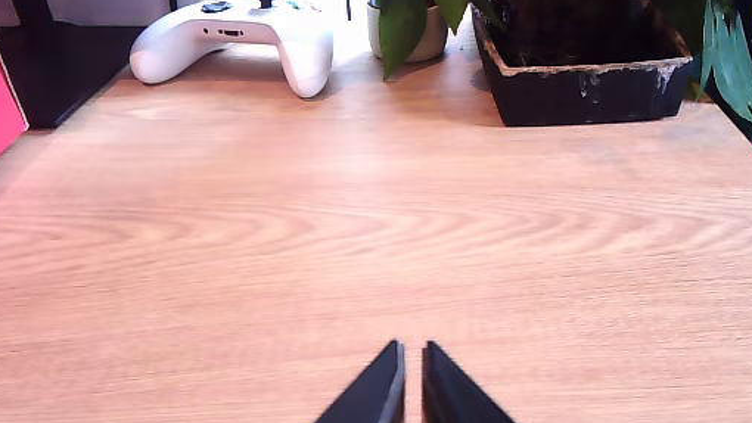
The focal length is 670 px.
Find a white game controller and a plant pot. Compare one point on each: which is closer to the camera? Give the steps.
White game controller: at (207, 25), depth ≈ 50.9 cm
Plant pot: at (564, 95), depth ≈ 42.7 cm
Depths: 42.7 < 50.9
Answer: plant pot
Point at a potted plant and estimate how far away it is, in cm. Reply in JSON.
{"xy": [577, 47], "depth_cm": 49.1}
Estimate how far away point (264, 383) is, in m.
0.273
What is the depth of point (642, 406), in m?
0.258
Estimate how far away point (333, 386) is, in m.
0.271
